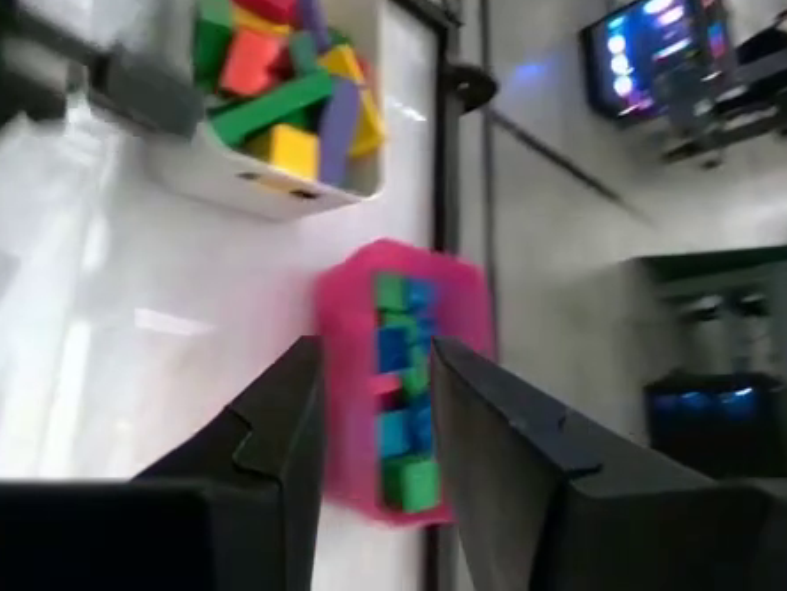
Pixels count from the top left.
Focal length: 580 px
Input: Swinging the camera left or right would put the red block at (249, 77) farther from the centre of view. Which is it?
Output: Right.
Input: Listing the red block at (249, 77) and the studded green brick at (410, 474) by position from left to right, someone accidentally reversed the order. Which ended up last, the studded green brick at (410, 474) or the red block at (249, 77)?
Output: The red block.
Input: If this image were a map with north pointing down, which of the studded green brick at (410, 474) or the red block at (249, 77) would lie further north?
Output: The studded green brick.
